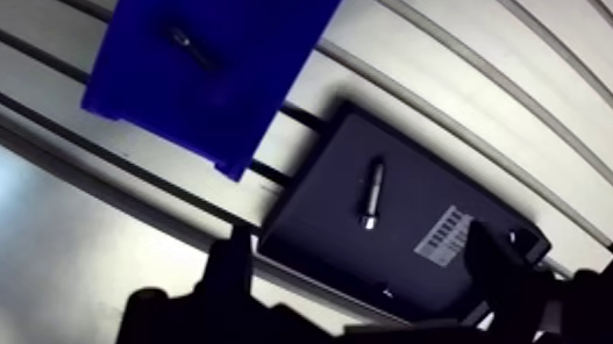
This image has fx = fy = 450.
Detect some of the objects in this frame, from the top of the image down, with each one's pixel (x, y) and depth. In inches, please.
metal bolt: [180, 38], 10.8 in
metal bolt: [369, 219], 12.6 in
black box: [411, 267], 14.0 in

